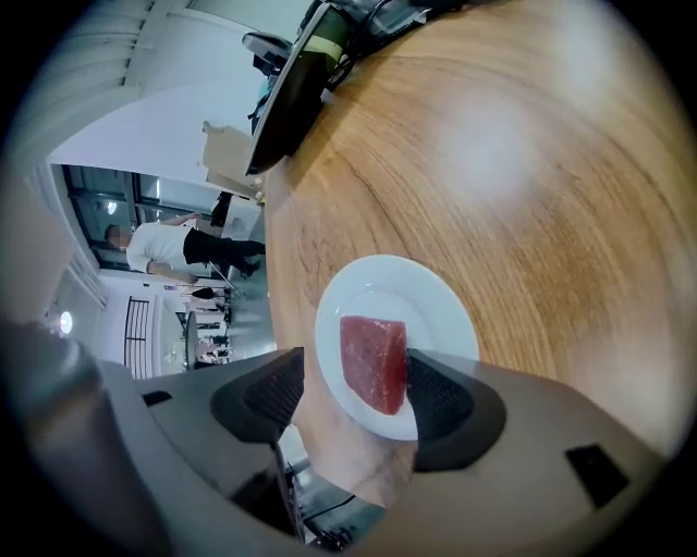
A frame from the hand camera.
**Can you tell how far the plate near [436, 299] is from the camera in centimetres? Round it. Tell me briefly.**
Along the camera's viewing axis, the plate near [436, 299] is 10 cm out.

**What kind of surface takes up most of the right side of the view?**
It is a wooden tabletop with a visible grain.

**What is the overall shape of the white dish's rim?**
Round

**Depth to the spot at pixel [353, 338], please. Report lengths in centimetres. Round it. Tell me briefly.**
The estimated depth of the spot at pixel [353, 338] from the camera is 12 cm.

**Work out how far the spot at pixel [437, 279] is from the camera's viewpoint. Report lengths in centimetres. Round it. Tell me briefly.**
Relative to the camera, the spot at pixel [437, 279] sits at a depth of 10 cm.

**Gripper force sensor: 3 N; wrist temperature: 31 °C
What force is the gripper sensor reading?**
The gripper force sensor reads 3 N.

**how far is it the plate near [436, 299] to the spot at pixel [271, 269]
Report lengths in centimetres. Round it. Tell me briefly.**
As the crow flies, the plate near [436, 299] to the spot at pixel [271, 269] is 33 cm.

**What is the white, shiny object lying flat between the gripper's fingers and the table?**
A plate

